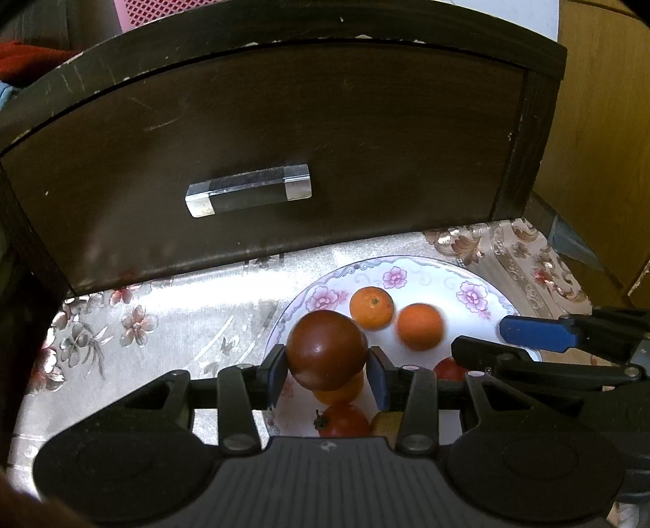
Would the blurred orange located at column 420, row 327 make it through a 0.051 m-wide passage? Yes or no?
Yes.
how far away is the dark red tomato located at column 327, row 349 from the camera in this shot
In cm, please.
13 cm or so.
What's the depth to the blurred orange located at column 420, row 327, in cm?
Looks like 20 cm.
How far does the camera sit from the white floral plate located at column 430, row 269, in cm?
Estimated at 22 cm.
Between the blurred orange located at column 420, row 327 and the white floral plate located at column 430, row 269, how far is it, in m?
Just about 0.05 m.
